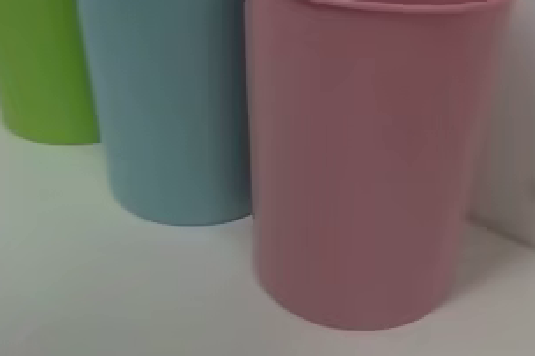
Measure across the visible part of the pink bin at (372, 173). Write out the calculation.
Physical size: about 14.4 cm
Opposite edges: (250, 130), (484, 130)
Size in the image = 484 - 250 = 234 px
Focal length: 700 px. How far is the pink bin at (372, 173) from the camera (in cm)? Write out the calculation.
Depth = focal length * physical size / size in the image = 700 * 14.4 / 234 = 43.1 cm
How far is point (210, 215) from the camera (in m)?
0.55
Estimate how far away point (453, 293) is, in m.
0.51
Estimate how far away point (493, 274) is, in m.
0.53
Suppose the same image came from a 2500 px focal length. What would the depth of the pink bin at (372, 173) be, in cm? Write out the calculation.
Depth = focal length * physical size / size in the image = 2500 * 14.4 / 234 = 153.8 cm
